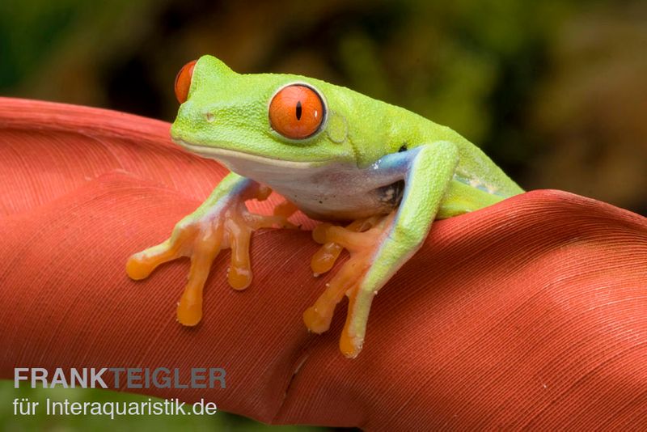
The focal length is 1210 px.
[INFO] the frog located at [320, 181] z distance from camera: 15 centimeters
